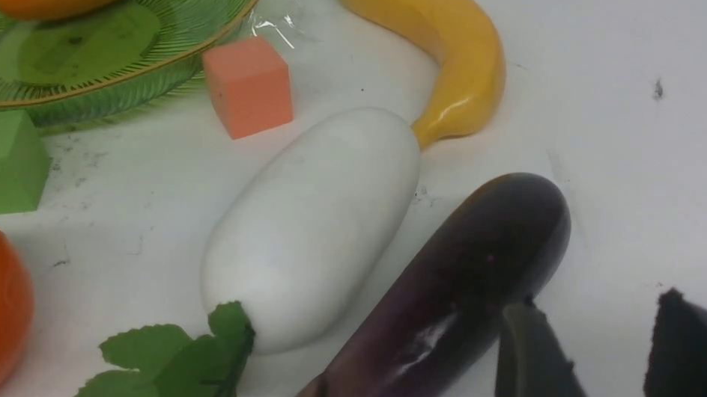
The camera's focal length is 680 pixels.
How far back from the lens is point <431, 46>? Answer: Around 37.7 cm
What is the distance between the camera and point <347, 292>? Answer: Around 24.1 cm
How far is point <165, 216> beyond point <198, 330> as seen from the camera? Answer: Around 4.6 cm
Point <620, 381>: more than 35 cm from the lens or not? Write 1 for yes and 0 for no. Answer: 0
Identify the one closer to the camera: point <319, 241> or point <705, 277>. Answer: Point <319, 241>
